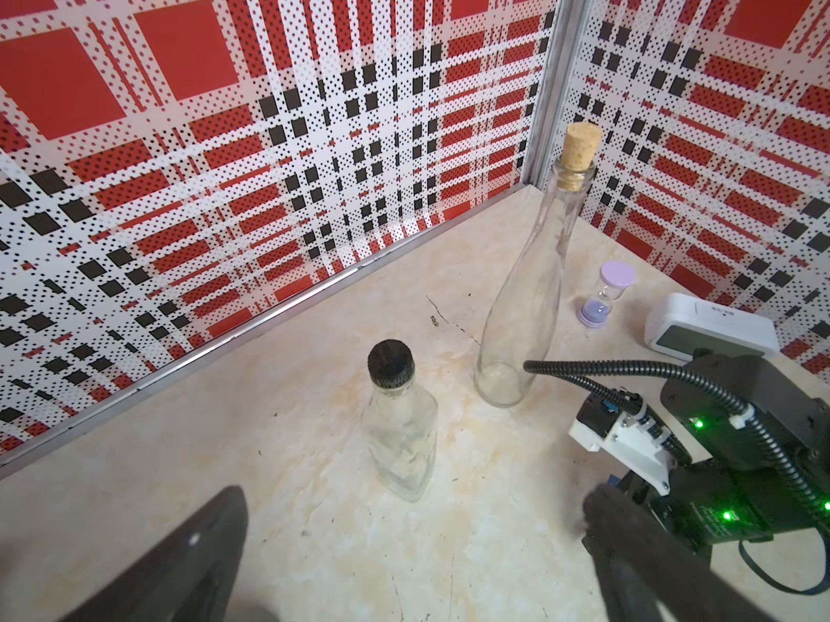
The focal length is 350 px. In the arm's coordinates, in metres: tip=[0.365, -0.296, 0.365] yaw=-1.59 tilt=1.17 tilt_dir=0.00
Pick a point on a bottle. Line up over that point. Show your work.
Bottle: pixel (519, 331)
Going straight down, the gripper lands at: (428, 592)
Offset right in the image ~ 0.099 m
Offset up in the image ~ 0.192 m
Image right, in the arm's axes = (cos(yaw), sin(yaw)) = (cos(-1.59), sin(-1.59)) = (-0.019, -1.000)
Image up, in the arm's axes = (-sin(yaw), cos(yaw)) = (1.000, -0.019)
Move = offset right * image right + offset up * image up = 0.099 * (-0.019, -1.000) + 0.192 * (1.000, -0.019) = (0.190, -0.103) m
New position = tip + move = (0.365, -0.296) + (0.190, -0.103) = (0.555, -0.399) m
Length of the move = sqrt(0.190**2 + (-0.103)**2) = 0.216 m
Lined up already (within 0.02 m)? 0.216 >= 0.02, so no
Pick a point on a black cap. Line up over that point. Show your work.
Black cap: pixel (390, 357)
Going straight down, the gripper lands at: (428, 592)
Offset right in the image ~ -0.018 m
Offset up in the image ~ 0.096 m
Image right, in the arm's axes = (cos(yaw), sin(yaw)) = (cos(-1.59), sin(-1.59)) = (-0.019, -1.000)
Image up, in the arm's axes = (-sin(yaw), cos(yaw)) = (1.000, -0.019)
Move = offset right * image right + offset up * image up = -0.018 * (-0.019, -1.000) + 0.096 * (1.000, -0.019) = (0.096, 0.016) m
New position = tip + move = (0.365, -0.296) + (0.096, 0.016) = (0.461, -0.280) m
Length of the move = sqrt(0.096**2 + 0.016**2) = 0.097 m
Lined up already (within 0.02 m)? 0.097 >= 0.02, so no
